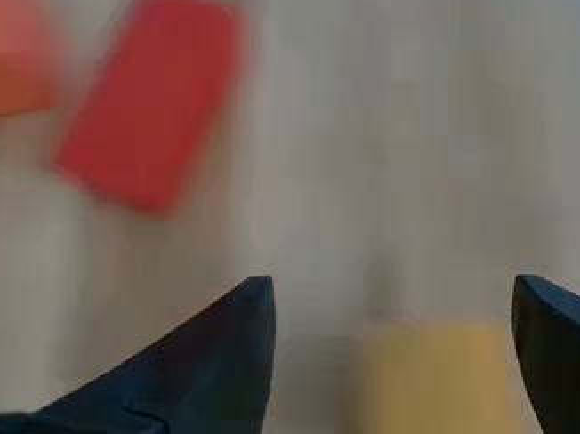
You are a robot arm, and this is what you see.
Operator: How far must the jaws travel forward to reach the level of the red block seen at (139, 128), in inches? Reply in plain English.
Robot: Along the tool axis, the red block seen at (139, 128) sits beyond the tool tip by 2.0 inches.
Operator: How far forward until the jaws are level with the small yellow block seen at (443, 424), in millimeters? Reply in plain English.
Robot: Looking down the gripper's axis, the fingertips are behind the small yellow block seen at (443, 424) by 17 millimeters.
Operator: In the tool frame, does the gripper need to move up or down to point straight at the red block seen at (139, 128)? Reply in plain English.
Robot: In the end effector's frame, the vertical direction toward the red block seen at (139, 128) is up.
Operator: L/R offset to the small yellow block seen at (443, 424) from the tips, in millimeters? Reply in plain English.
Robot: The lateral move that lines the hand up with the small yellow block seen at (443, 424) is 13 millimeters right.
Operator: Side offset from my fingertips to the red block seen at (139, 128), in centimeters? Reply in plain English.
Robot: Relative to the jaws, the side-to-side position of the red block seen at (139, 128) is 6.4 centimeters left.
